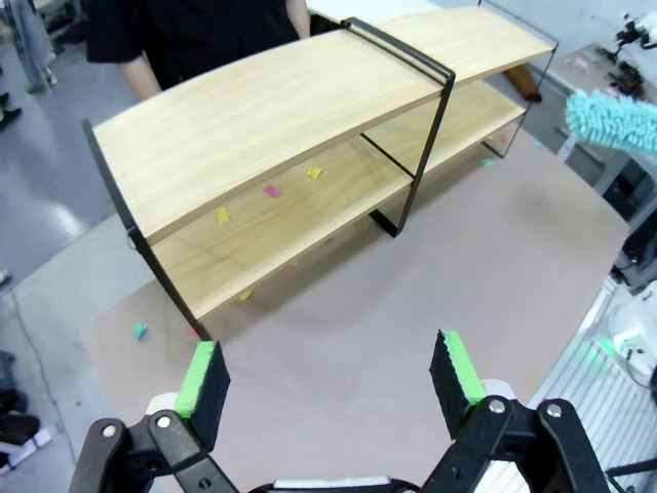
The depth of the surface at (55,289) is 1.503 meters.
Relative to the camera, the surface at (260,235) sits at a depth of 0.514 meters.
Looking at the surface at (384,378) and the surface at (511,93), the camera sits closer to the surface at (384,378).
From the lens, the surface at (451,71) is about 0.430 meters away.
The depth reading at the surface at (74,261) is 1.586 meters.
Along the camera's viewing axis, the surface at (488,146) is 0.896 meters out.
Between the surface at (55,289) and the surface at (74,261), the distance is 0.175 meters.
